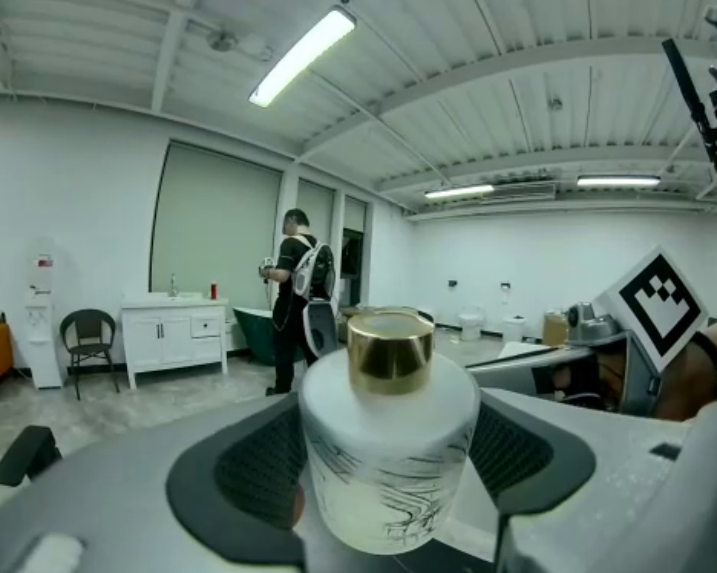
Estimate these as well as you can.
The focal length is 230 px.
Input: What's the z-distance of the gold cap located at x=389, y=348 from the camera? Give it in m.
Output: 0.07
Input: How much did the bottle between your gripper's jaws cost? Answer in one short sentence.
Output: I can't tell its price from the photo.
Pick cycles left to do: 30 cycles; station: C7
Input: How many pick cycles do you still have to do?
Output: 30 cycles
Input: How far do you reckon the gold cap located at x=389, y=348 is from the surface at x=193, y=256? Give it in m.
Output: 3.22
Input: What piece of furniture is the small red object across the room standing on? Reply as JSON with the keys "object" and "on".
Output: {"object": "small red object", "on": "white cabinet"}
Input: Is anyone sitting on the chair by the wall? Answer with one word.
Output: No
